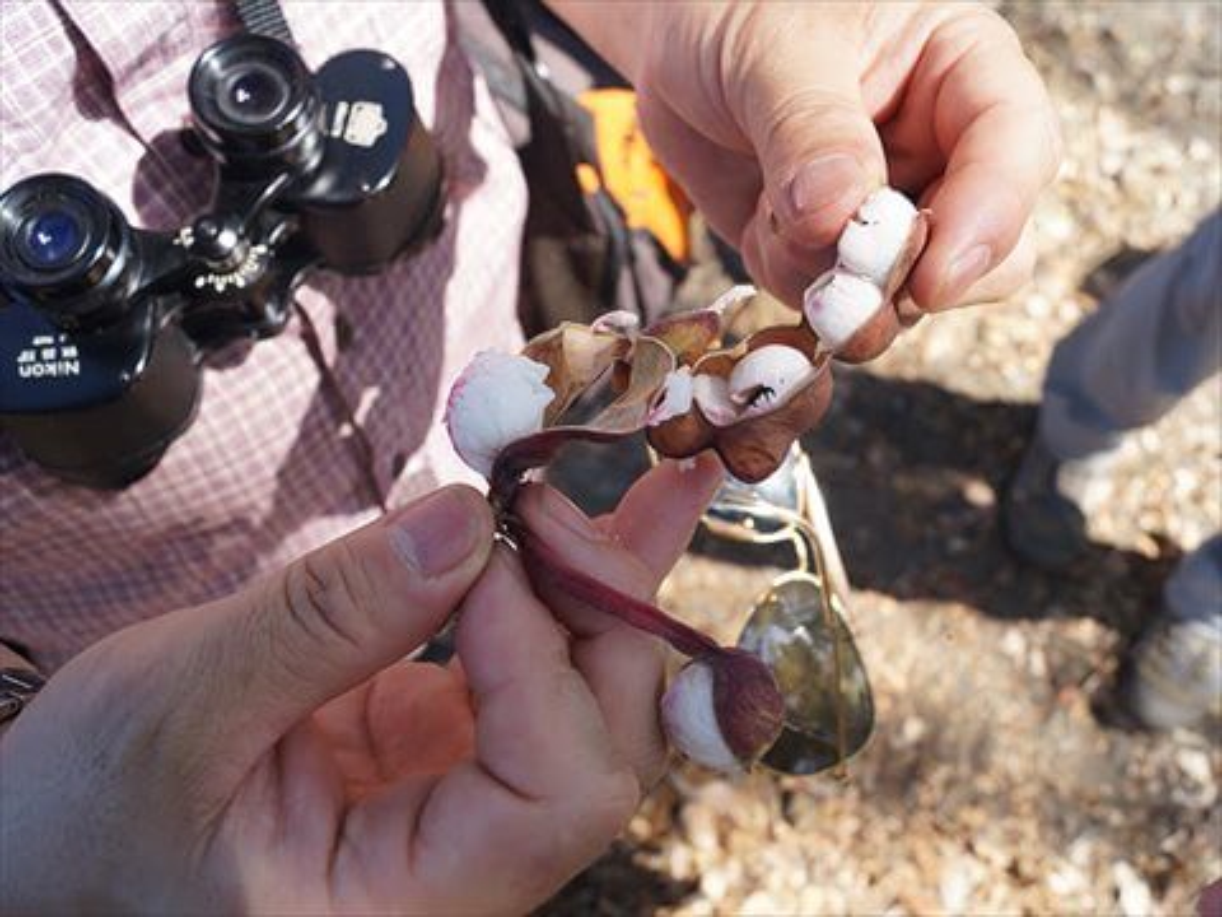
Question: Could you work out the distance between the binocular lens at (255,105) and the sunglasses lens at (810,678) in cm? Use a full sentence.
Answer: The binocular lens at (255,105) and the sunglasses lens at (810,678) sit about 24.7 centimetres from each other.

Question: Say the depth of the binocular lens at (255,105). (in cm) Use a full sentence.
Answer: Along the camera's viewing axis, the binocular lens at (255,105) is 48.9 centimetres out.

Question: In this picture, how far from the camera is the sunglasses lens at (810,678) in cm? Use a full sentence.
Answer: From the look of it, the sunglasses lens at (810,678) is 60.7 centimetres from the camera.

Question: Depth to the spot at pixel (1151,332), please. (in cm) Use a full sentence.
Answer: The spot at pixel (1151,332) has a depth from the camera of 67.5 centimetres.

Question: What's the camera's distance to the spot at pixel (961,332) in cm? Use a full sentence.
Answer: The camera sees the spot at pixel (961,332) at a depth of 83.6 centimetres.

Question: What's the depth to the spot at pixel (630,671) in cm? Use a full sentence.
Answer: The camera's distance to the spot at pixel (630,671) comes out to 43.6 centimetres.

